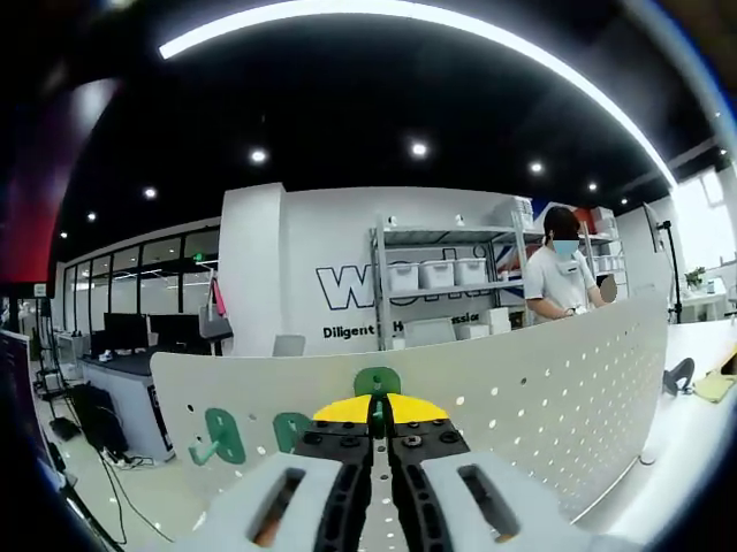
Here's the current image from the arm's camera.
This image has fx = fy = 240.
In this picture, how far from the camera is pixel (247, 224)? -> around 7 ft
Could you estimate how far pixel (379, 329) is from the camera? -> around 8 ft
is the camera less than 7 ft away from pixel (363, 227)
Write 1 for yes and 0 for no. -> 0
Which is the far one, pixel (377, 214) or pixel (466, 381)? -> pixel (377, 214)
For this image, determine the depth of pixel (347, 77). -> around 5 ft
How far apart are pixel (379, 329) and pixel (347, 77) in real space, point to point? -> around 8 ft
From the camera, how far is pixel (410, 259)? -> around 9 ft
